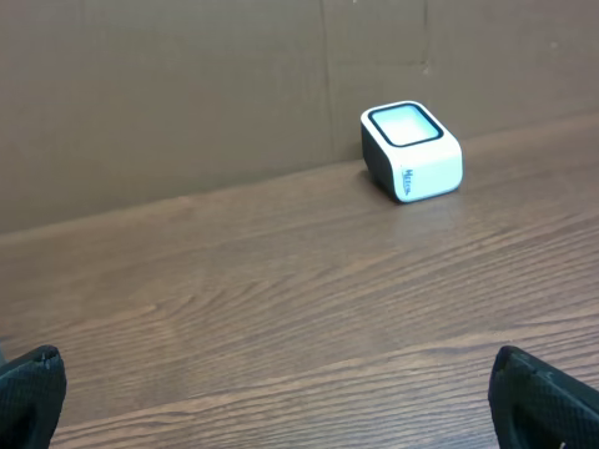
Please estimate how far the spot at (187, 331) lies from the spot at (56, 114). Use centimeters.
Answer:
39.4 cm.
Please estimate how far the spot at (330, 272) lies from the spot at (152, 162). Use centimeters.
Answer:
34.7 cm.
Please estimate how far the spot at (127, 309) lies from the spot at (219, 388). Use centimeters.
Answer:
14.9 cm.
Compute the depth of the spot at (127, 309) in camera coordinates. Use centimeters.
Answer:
39.0 cm.
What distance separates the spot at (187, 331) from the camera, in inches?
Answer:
14.0 in.
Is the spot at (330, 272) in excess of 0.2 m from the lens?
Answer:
Yes.
